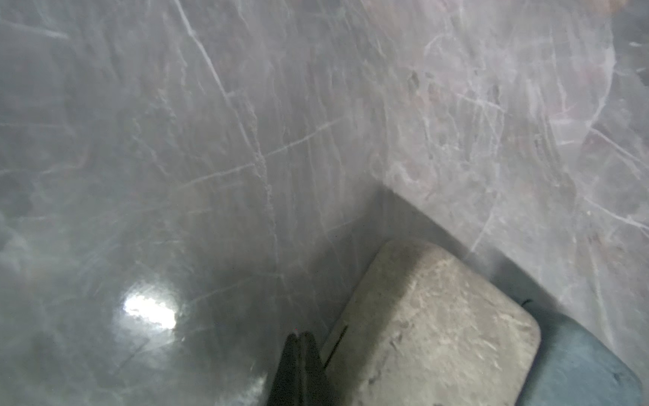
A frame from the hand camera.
Comparing pixel column 539, row 166 and pixel column 395, row 57, the more distant object is pixel column 539, row 166.
The distance from the camera to pixel column 394, row 37 is 12.6 cm.
The direct distance between pixel column 395, row 57 and pixel column 6, row 364 works out to 19.5 cm.
Pixel column 271, row 276 sits 10.8 cm from the camera.
From the look of it, pixel column 47, row 209 is 8.3 cm from the camera.
The distance between the lens and pixel column 593, row 9 is 16.8 cm.
